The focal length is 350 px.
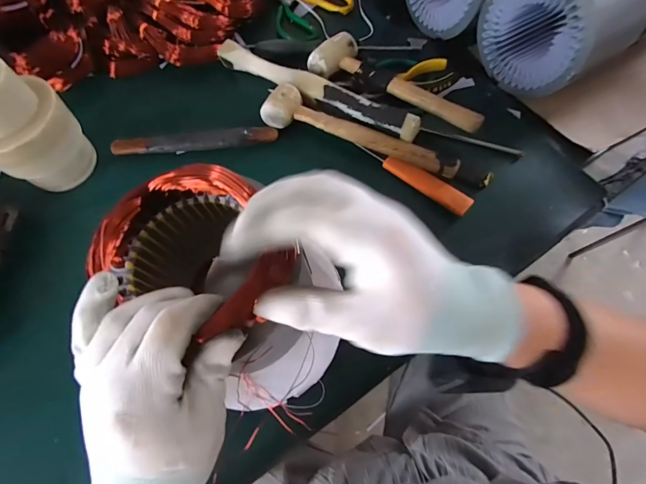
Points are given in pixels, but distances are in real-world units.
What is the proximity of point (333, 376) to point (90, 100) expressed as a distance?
22.60 inches

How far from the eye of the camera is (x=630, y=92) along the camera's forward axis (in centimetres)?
52.7

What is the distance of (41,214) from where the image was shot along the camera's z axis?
435 mm

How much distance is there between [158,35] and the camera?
0.54 metres

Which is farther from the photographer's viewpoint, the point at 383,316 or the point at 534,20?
the point at 534,20

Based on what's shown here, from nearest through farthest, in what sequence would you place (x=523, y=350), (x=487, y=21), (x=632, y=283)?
(x=523, y=350), (x=487, y=21), (x=632, y=283)

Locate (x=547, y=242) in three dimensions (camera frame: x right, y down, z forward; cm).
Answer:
(27.1, 0.1, 43.2)

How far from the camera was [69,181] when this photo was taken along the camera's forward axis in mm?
449

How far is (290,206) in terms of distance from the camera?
0.18m

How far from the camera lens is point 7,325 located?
1.347ft

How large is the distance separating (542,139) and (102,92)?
0.68 meters

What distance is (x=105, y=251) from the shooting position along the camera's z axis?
23.8 cm

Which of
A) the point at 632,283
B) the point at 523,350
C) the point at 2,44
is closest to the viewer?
the point at 523,350

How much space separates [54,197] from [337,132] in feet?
1.27

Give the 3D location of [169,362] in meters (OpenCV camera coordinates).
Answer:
(-0.083, 0.066, 0.185)

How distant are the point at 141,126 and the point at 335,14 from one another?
15.03 inches

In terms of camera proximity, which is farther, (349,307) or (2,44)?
(2,44)

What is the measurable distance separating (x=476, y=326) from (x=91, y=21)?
717 mm

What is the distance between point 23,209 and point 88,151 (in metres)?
0.11

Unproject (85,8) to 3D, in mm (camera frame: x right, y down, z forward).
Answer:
(-389, -381, 549)

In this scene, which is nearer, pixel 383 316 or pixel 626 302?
pixel 383 316

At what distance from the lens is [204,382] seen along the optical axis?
0.677 feet

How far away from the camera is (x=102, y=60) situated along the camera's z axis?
56.1 centimetres
